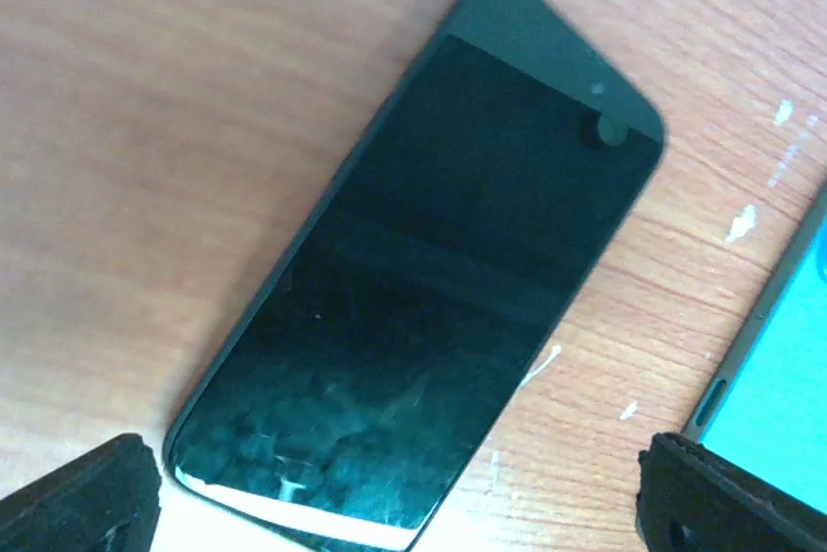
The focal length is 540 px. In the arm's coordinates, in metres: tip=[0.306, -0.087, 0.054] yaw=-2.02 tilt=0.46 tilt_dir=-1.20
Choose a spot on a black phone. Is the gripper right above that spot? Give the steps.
Black phone: pixel (423, 297)
Where the gripper would land: (344, 395)
Offset right in the image: about 0.020 m
Offset up in the image: about 0.023 m
Image right, in the arm's axes = (cos(yaw), sin(yaw)) = (cos(-2.02), sin(-2.02)) = (-0.434, -0.901)
Image up, in the arm's axes = (-sin(yaw), cos(yaw)) = (0.901, -0.434)
Move = offset right * image right + offset up * image up = 0.020 * (-0.434, -0.901) + 0.023 * (0.901, -0.434) = (0.012, -0.028) m
New position = tip + move = (0.306, -0.087) + (0.012, -0.028) = (0.318, -0.115) m
Distance to move = sqrt(0.012^2 + (-0.028)^2) = 0.030 m
Lined up (within 0.02 m)? 0.030 >= 0.02, so no
